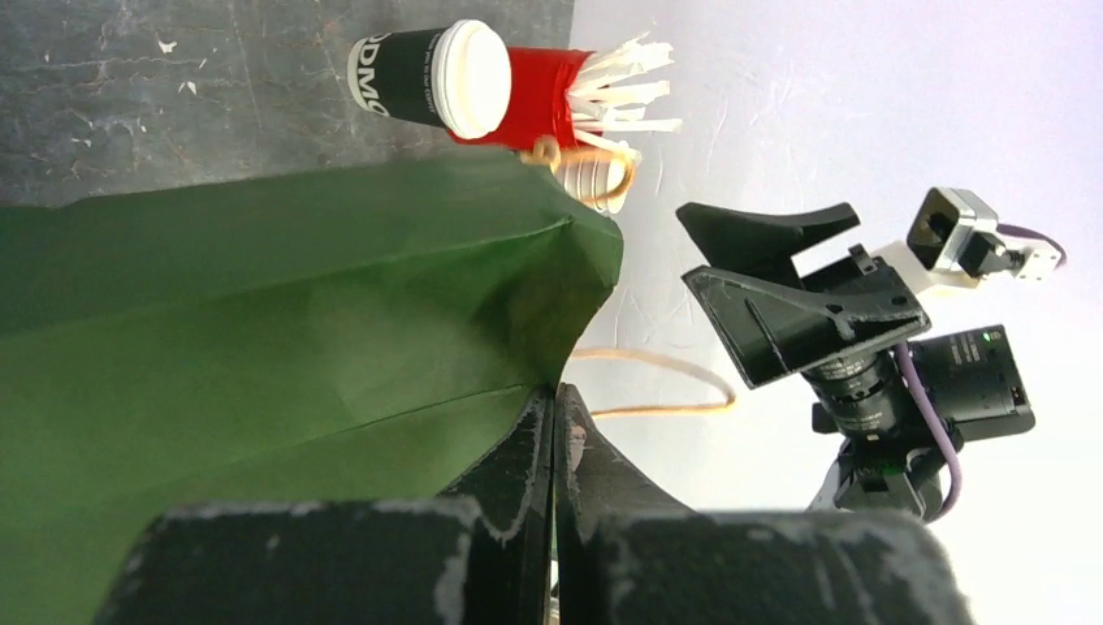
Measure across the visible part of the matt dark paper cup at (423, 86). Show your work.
Actual size: about 13.4 cm
Opposite edges: (355, 98), (510, 72)
Apparent size = sqrt((510 - 355)^2 + (98 - 72)^2) = 157 px
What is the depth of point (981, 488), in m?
0.774
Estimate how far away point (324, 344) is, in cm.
17.1
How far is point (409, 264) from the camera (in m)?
0.163
